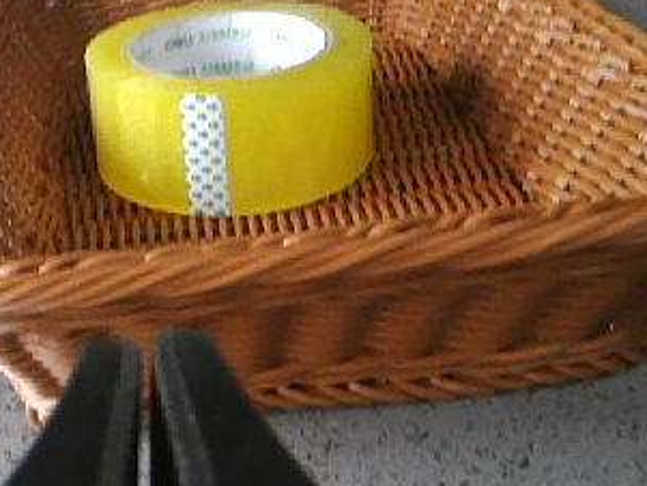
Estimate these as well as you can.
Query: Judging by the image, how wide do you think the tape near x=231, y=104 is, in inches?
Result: 4.3 inches
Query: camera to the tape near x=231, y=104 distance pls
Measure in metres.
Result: 0.366 metres
